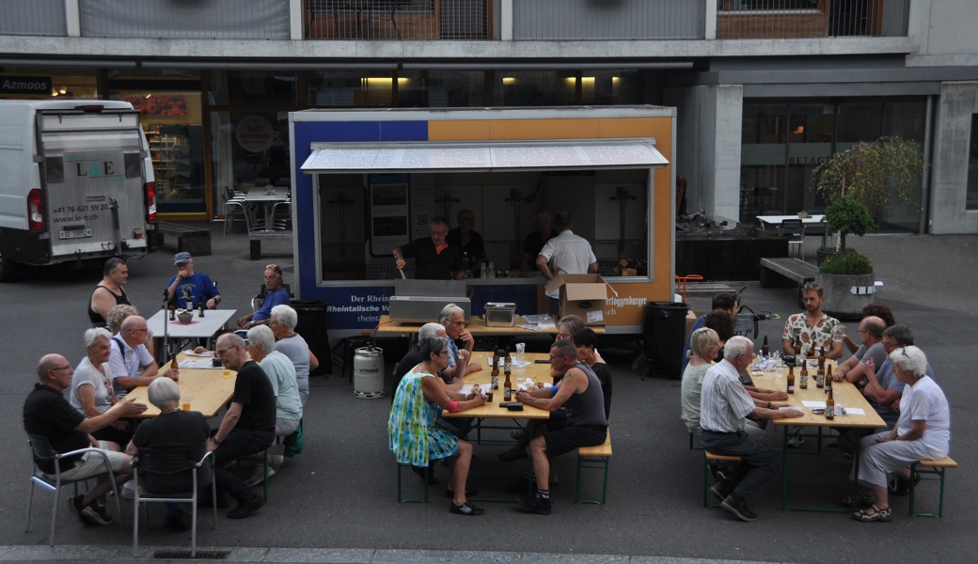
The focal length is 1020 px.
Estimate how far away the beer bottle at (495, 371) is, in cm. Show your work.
Opposite edges: (495, 351), (495, 391)
Physical size: about 34.3 cm
Size in pixels = 391 - 351 = 40 px
Distance from the camera = focal length * physical size / size in pixels = 1020 * 34.3 / 40 = 874.6 cm
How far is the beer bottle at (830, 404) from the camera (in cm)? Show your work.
Opposite edges: (830, 383), (830, 420)
Physical size: about 27.8 cm
Size in pixels = 420 - 383 = 37 px
Distance from the camera = focal length * physical size / size in pixels = 1020 * 27.8 / 37 = 766.4 cm
